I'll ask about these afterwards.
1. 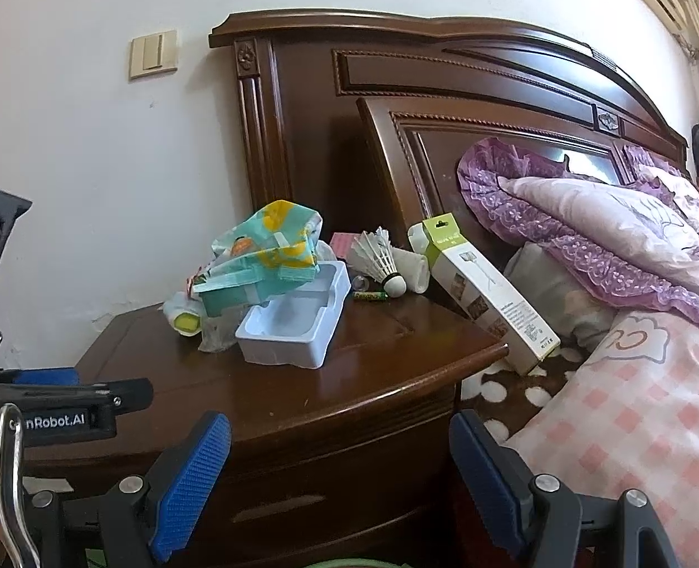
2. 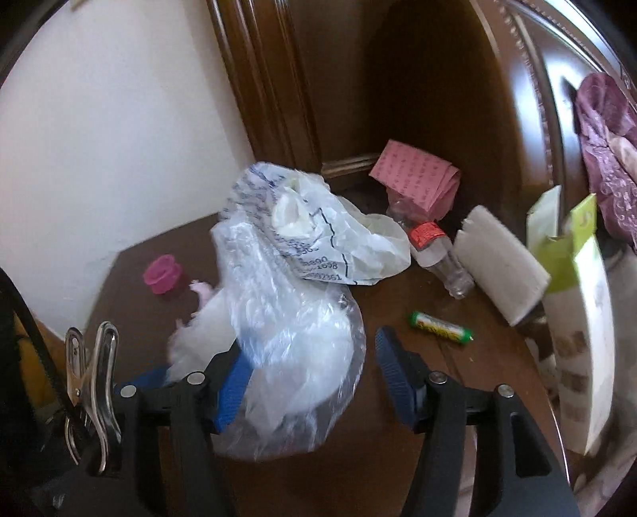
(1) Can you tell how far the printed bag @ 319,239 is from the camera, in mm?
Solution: 134 mm.
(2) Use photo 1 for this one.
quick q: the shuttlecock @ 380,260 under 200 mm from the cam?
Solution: Nope.
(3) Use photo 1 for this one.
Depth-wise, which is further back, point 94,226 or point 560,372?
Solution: Point 94,226.
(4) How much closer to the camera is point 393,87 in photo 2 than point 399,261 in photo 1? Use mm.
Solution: 238 mm.
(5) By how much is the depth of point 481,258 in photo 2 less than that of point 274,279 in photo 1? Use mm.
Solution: 144 mm.
